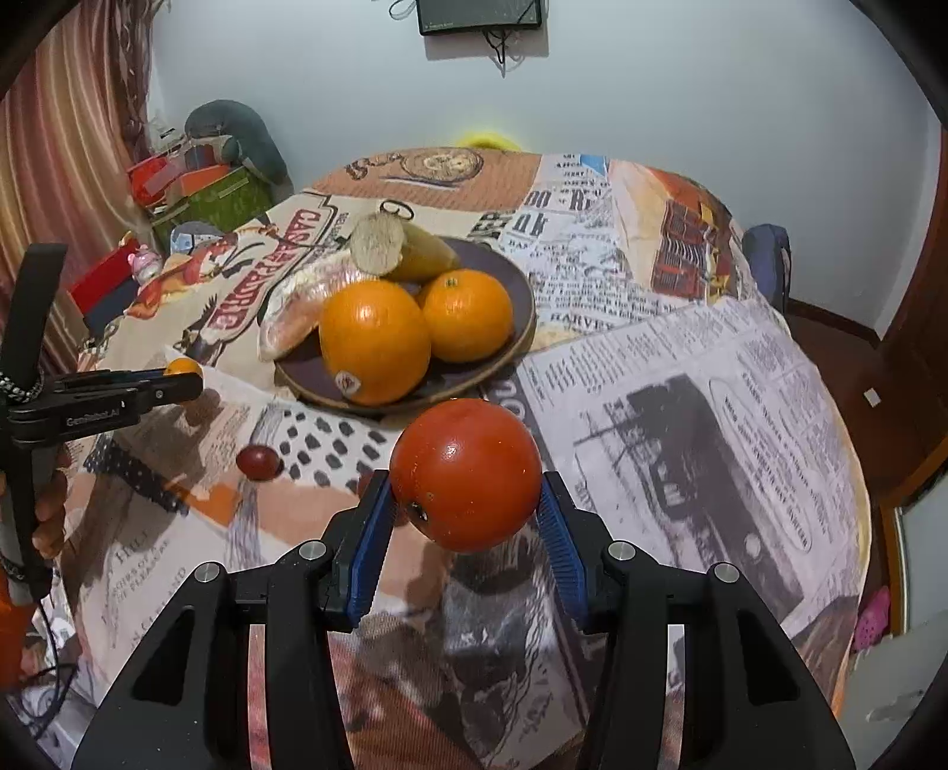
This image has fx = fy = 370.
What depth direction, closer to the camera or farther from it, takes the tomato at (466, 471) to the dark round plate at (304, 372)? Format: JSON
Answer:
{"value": "farther"}
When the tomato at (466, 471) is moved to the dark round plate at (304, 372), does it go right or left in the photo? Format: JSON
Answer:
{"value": "left"}
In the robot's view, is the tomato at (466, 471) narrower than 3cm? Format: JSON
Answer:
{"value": false}
